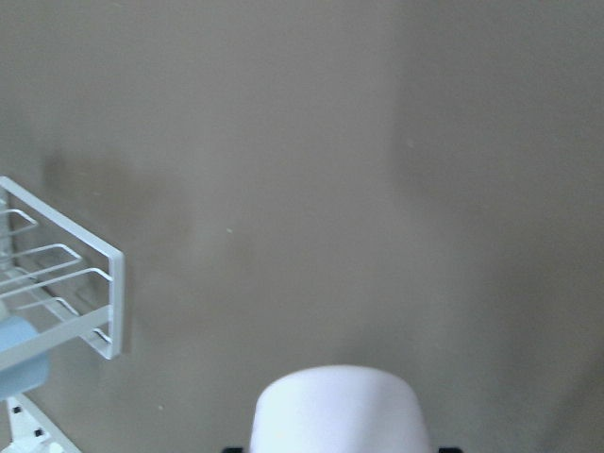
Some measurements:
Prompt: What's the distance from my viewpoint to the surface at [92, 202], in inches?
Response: About 17.1 in.

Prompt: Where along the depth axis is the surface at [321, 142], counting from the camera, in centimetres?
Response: About 27.6 cm.

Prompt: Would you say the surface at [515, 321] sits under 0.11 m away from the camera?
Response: No.

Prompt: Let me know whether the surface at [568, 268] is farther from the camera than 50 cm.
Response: No.

